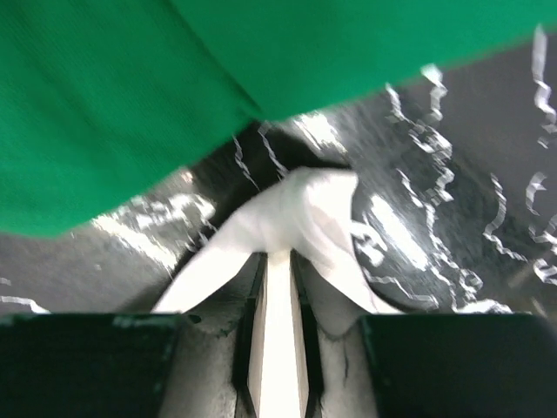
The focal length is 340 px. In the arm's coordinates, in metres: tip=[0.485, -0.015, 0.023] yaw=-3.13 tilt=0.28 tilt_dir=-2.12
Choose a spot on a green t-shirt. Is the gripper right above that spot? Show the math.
Green t-shirt: pixel (120, 91)
Where the gripper would land: (277, 257)
Offset right in the image ~ -0.037 m
Offset up in the image ~ 0.081 m
Image right, in the arm's axes = (cos(yaw), sin(yaw)) = (cos(-3.13), sin(-3.13)) = (-1.000, -0.012)
Image up, in the arm's axes = (-sin(yaw), cos(yaw)) = (0.012, -1.000)
Move = offset right * image right + offset up * image up = -0.037 * (-1.000, -0.012) + 0.081 * (0.012, -1.000) = (0.038, -0.081) m
Target = tip + move = (0.485, -0.015) + (0.038, -0.081) = (0.523, -0.096) m
Distance to move = sqrt(0.038**2 + (-0.081)**2) = 0.089 m
Lined up (within 0.02 m)? 0.089 >= 0.02, so no
